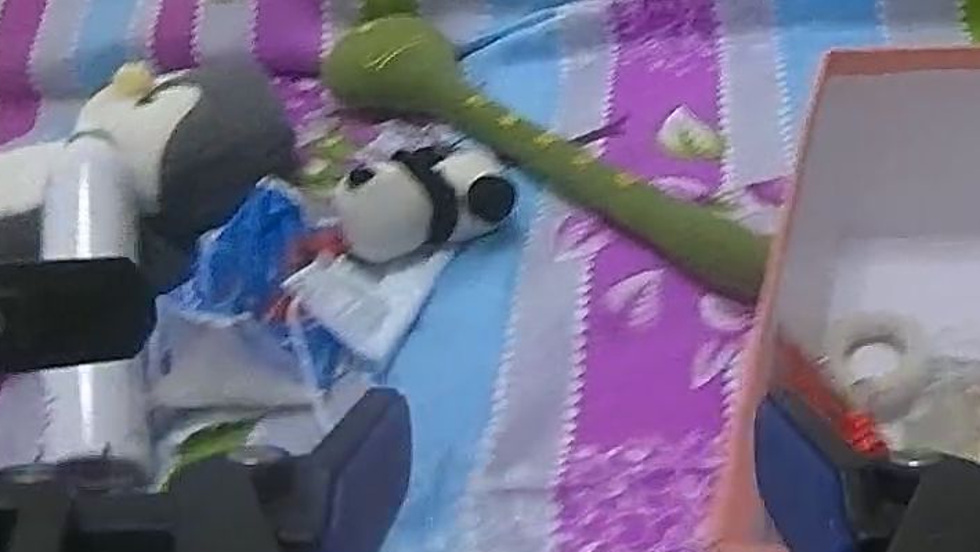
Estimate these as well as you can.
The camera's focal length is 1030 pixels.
(1) Suppose you tipped the photo onto its side so its top edge faced right. Which of the small panda plush @ 415,201 or the long green plush @ 393,62 would sit nearer the left edge?
Solution: the small panda plush
(2) In top-left-origin pixel coordinates, would checking whether the y of the long green plush @ 393,62 is below the y of the small panda plush @ 415,201 numerically return true?
Solution: yes
